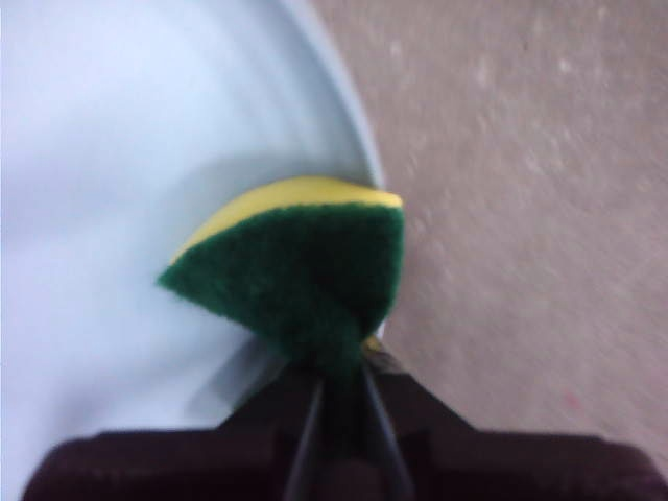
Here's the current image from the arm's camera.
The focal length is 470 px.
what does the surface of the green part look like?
it looks fuzzy and rough, like scouring pad material.
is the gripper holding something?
yes, it's pinching a folded piece of something soft.
Quick sanity check: the plate at (105, 209) more than 20 centimetres out from the camera? (yes/no)
no
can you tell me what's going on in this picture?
a gripper is holding a bent green and yellow sponge over the edge of a pale plate on a brownish surface.
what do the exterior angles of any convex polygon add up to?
they always add up to 360 degrees, taking one at each corner.
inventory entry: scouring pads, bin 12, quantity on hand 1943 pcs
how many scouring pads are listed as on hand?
1943 pcs
